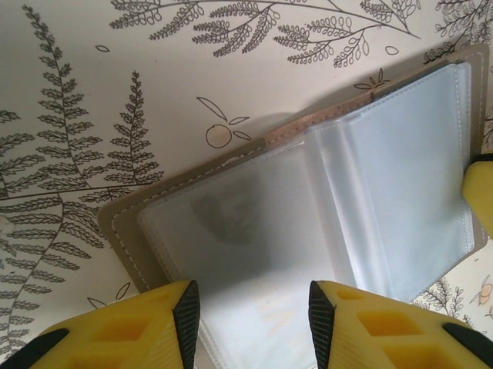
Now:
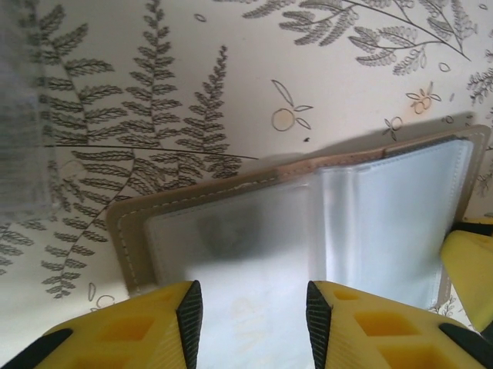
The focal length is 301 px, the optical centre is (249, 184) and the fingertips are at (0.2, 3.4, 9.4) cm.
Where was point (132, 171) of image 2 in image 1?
[63, 215]
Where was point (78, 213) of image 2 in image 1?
[12, 268]
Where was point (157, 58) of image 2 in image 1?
[64, 97]
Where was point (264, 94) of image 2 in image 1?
[192, 113]
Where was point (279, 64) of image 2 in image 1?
[201, 79]
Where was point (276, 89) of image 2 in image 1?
[204, 106]
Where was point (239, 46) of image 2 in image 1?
[152, 69]
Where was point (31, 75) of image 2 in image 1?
out of view
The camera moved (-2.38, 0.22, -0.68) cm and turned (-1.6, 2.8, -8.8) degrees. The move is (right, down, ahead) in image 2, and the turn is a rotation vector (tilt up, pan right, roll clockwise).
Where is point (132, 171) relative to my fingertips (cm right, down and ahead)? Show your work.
Same point in image 1: (63, 215)
Lens distortion: small
Corrected for the turn = (63, 215) rotated by (1.6, -2.8, 8.8) degrees = (40, 177)
Parallax in x = 40 - 132 = -92 px
Pixels from centre = 40 - 249 = -209 px
Depth = (focal length · move right - pixels from centre · move ahead) / parallax = (301 · (-2.38) - (-209) · (-0.68)) / (-92) = (-716.38 - 142.12) / (-92) = -858.5 / (-92) = 9.3 cm
Right of the camera = (x - centre x) · depth / focal length = (132 - 249) · 9.3 / 301 = -3.6 cm
Down from the camera = (y - centre y) · depth / focal length = (171 - 184) · 9.3 / 301 = -0.4 cm
From the fingertips = (right, down, depth) - fingertips = (-3.6, -0.4, 9.3) - (0.2, 3.4, 9.4) = (-3.8, -3.8, -0.1) cm
Would the fingertips close on that exact spot? no
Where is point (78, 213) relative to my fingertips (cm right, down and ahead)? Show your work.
Same point in image 1: (12, 268)
Lens distortion: small
Corrected for the turn = (12, 268) rotated by (1.6, -2.8, 8.8) degrees = (-21, 223)
Parallax in x = -21 - 78 = -99 px
Pixels from centre = -21 - 249 = -270 px
Depth = (focal length · move right - pixels from centre · move ahead) / parallax = (301 · (-2.38) - (-270) · (-0.68)) / (-99) = (-716.38 - 183.6) / (-99) = -899.98 / (-99) = 9.1 cm
Right of the camera = (x - centre x) · depth / focal length = (78 - 249) · 9.1 / 301 = -5.2 cm
Down from the camera = (y - centre y) · depth / focal length = (213 - 184) · 9.1 / 301 = 0.9 cm
From the fingertips = (right, down, depth) - fingertips = (-5.2, 0.9, 9.1) - (0.2, 3.4, 9.4) = (-5.4, -2.5, -0.3) cm
Would the fingertips close on that exact spot? no
